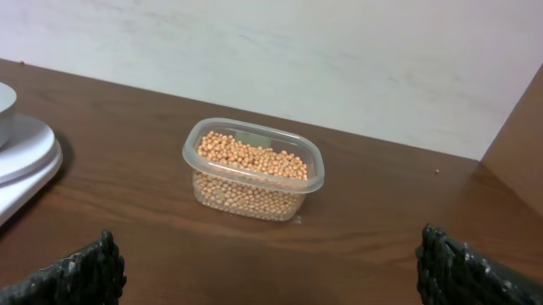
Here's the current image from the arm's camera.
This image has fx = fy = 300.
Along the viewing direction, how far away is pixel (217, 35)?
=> roughly 0.544m
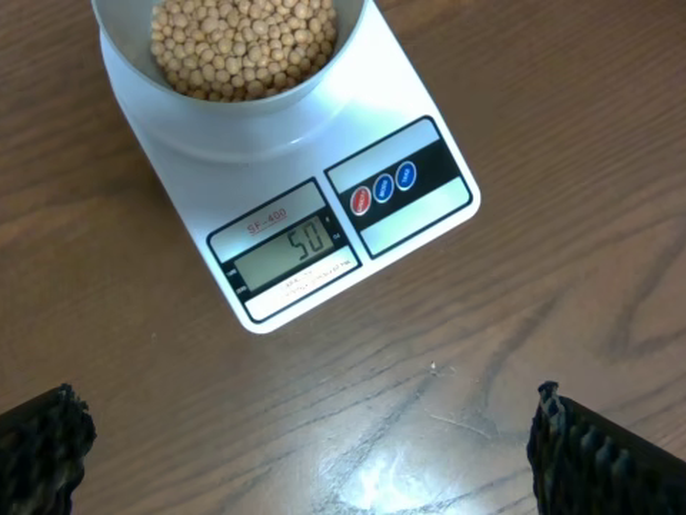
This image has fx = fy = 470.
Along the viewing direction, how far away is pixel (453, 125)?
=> roughly 0.282m
